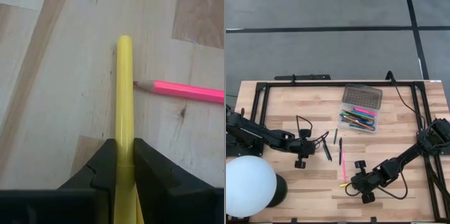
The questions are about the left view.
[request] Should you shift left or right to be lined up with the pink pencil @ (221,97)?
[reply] right
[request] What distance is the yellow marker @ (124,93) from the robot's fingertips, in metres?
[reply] roughly 0.030 m
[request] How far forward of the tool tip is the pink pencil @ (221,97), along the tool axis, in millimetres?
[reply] roughly 8 mm
